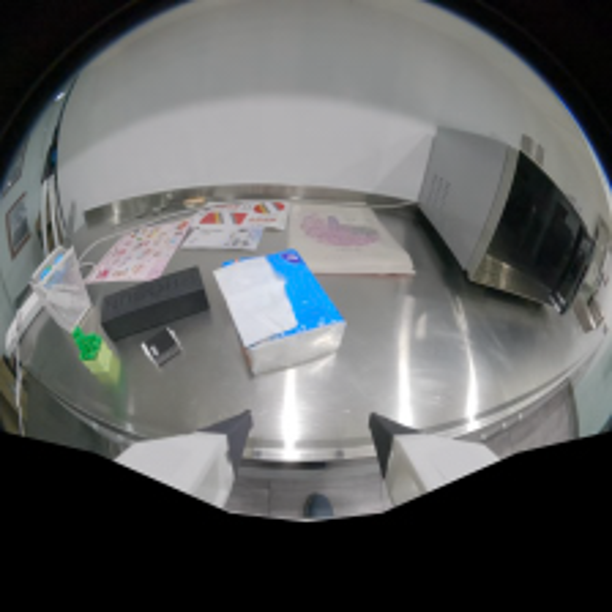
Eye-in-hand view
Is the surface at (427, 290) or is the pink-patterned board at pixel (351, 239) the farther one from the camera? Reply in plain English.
It's the pink-patterned board at pixel (351, 239).
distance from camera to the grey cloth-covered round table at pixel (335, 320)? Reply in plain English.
There isn't a grey cloth-covered round table in this view.
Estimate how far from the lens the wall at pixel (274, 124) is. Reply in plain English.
About 450 mm from the camera.
